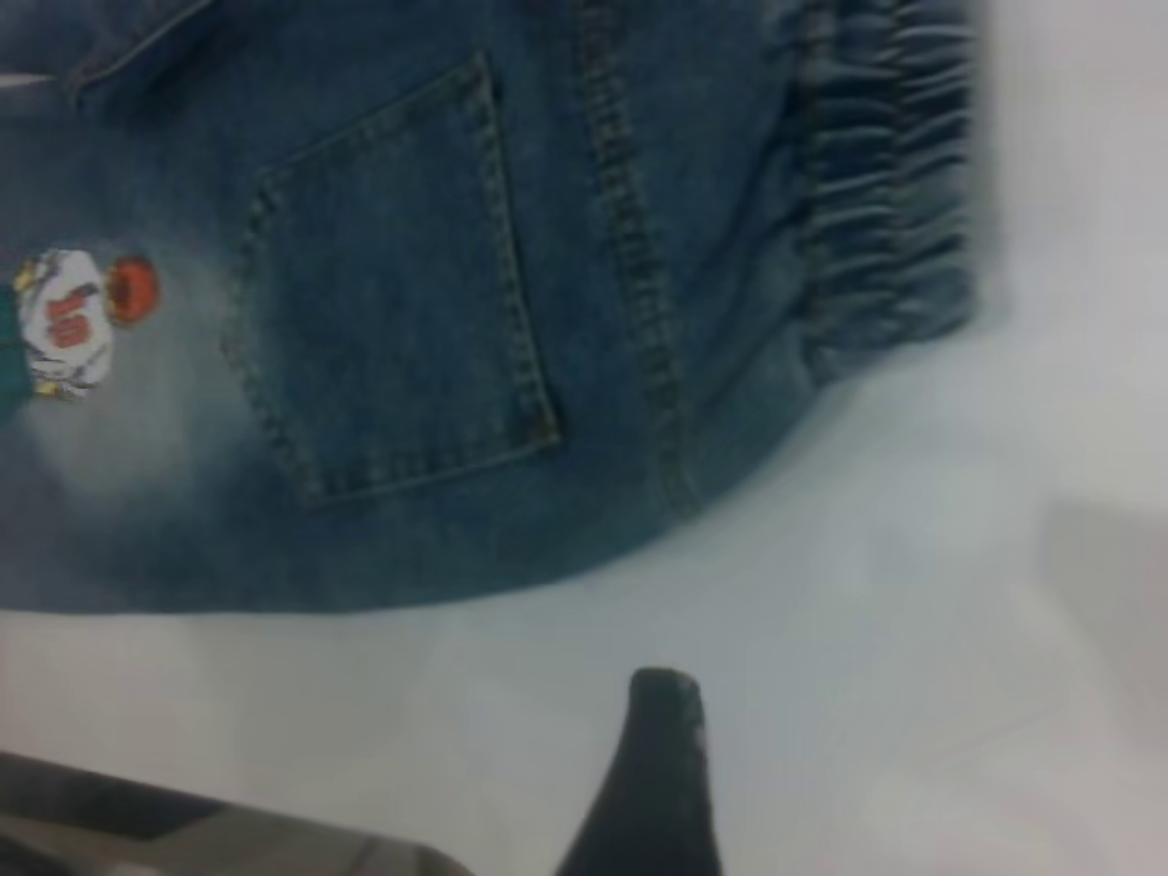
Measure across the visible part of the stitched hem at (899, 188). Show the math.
Real size ≈ 3.8 cm
Edges: (808, 189), (965, 188)
Size in the image = sqrt((965 - 808)^2 + (189 - 188)^2) = 157 px
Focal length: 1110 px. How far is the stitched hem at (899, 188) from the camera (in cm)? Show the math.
Distance = focal length * real size / size in the image = 1110 * 3.8 / 157 = 26.9 cm
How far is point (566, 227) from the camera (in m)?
0.320
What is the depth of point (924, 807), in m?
0.298
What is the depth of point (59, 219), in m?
0.451
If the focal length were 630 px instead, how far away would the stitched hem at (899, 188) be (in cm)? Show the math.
Distance = focal length * real size / size in the image = 630 * 3.8 / 157 = 15.2 cm
